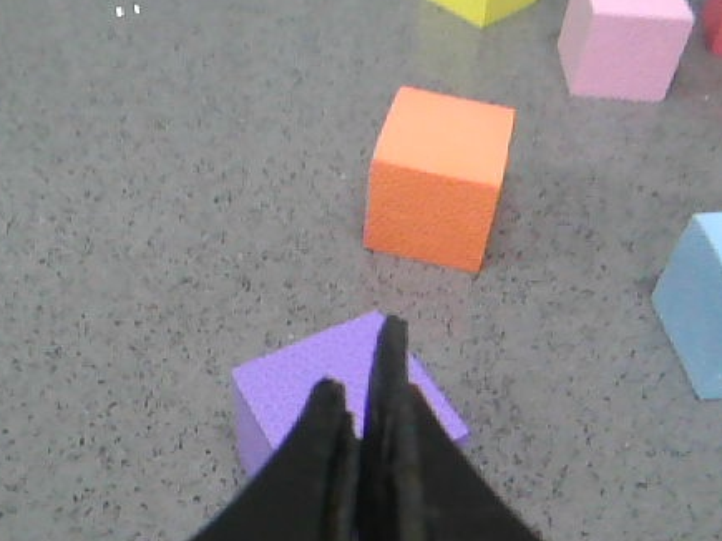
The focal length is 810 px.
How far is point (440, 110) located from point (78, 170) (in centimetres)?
19.3

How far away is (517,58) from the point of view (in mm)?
537

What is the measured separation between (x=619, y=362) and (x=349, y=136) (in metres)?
0.20

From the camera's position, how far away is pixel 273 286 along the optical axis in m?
0.38

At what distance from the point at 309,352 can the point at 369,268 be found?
115 mm

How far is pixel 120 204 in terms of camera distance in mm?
415

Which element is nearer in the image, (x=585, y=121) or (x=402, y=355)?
(x=402, y=355)

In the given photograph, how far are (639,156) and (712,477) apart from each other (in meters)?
0.21

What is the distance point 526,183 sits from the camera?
0.45 meters

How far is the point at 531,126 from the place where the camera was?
485 millimetres

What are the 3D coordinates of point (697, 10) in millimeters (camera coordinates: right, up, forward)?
(248, 192, 597)

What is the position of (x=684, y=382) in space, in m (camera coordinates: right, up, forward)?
(0.144, -0.050, 0.362)

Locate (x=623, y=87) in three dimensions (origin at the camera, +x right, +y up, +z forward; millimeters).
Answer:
(164, 115, 506)

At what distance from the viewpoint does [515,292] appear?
15.41 inches

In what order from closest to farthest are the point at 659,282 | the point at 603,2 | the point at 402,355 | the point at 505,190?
the point at 402,355, the point at 659,282, the point at 505,190, the point at 603,2

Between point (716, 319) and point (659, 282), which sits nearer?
point (716, 319)

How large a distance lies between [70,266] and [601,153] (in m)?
0.30

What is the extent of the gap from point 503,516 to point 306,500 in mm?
20

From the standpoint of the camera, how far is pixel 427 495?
85mm

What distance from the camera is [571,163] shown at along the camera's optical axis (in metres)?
0.46

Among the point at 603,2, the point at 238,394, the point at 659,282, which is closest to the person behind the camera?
the point at 238,394

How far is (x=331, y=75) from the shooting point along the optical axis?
19.99 inches

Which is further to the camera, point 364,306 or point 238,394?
point 364,306
